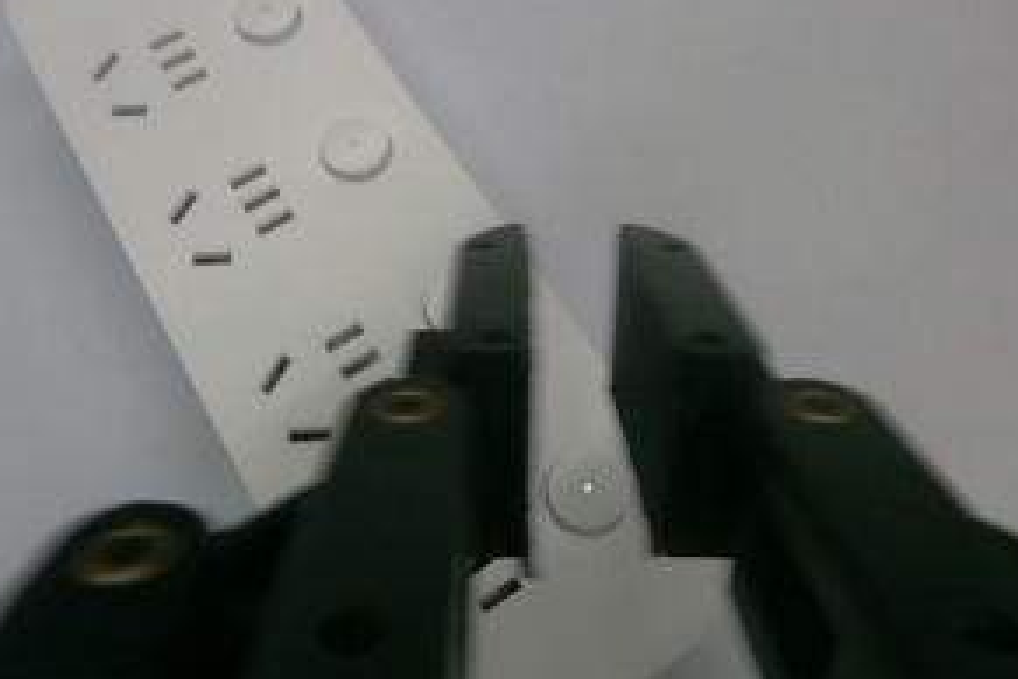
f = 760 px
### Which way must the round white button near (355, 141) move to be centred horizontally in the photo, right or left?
right

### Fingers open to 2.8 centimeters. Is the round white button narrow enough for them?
Yes

